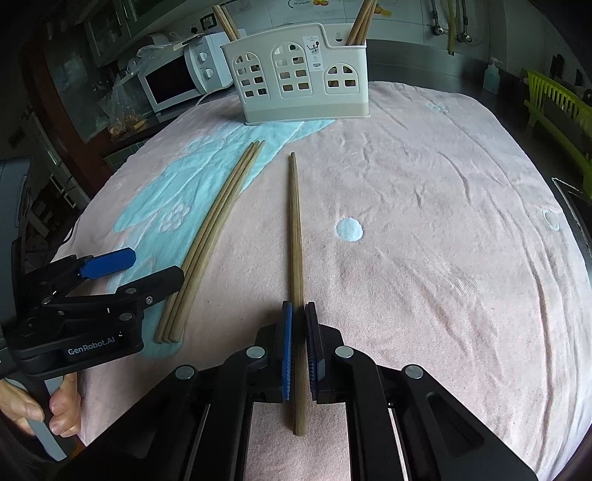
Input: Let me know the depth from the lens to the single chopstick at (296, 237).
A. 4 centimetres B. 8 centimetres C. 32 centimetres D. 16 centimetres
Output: D. 16 centimetres
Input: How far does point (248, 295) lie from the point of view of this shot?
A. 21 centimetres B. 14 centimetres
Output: B. 14 centimetres
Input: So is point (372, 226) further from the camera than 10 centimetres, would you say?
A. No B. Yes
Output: B. Yes
